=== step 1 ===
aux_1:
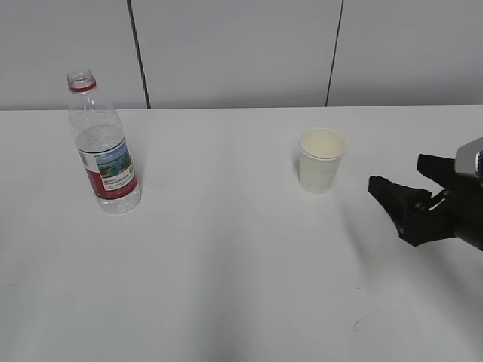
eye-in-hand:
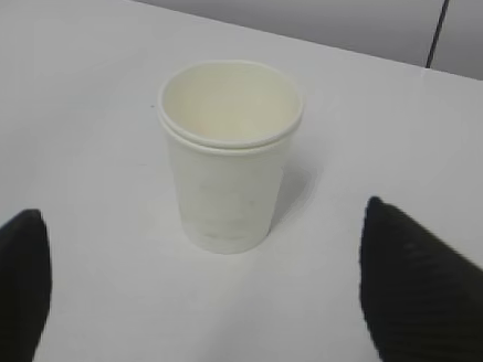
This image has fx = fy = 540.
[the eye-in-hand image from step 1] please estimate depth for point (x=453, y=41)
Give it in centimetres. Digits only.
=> 47.4
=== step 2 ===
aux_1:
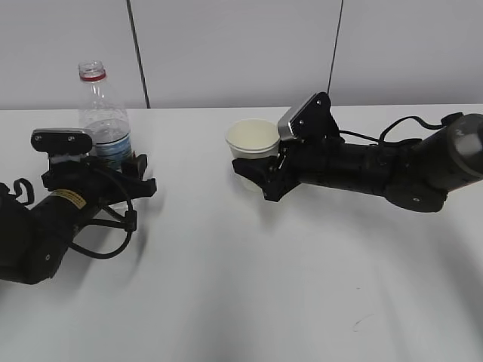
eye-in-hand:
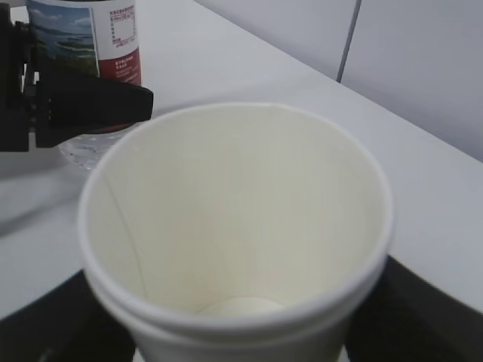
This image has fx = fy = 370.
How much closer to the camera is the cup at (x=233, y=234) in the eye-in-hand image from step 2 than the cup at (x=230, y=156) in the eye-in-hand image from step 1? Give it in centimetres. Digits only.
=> 11.0
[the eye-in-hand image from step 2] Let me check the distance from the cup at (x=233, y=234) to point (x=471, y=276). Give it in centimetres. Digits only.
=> 16.4
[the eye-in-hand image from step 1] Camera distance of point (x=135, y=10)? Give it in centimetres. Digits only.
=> 52.2
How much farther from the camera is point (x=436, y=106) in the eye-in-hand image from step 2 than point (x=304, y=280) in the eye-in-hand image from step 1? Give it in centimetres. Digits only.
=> 6.8
